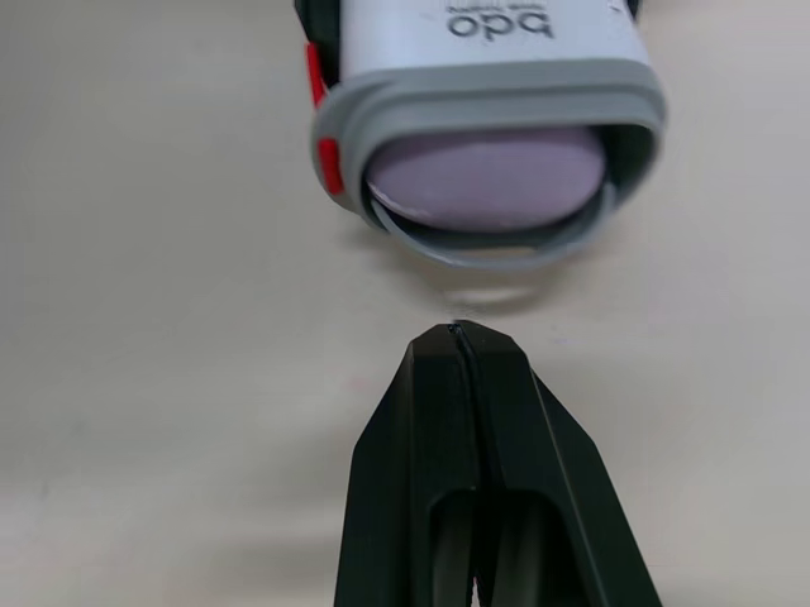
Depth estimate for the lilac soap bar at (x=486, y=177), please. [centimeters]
9.8 cm
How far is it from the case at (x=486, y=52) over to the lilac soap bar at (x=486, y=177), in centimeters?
2.3 cm
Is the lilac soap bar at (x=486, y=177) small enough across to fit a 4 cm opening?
Yes
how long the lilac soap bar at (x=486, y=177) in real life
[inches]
1.9 in
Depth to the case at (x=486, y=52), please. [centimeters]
9.4 cm
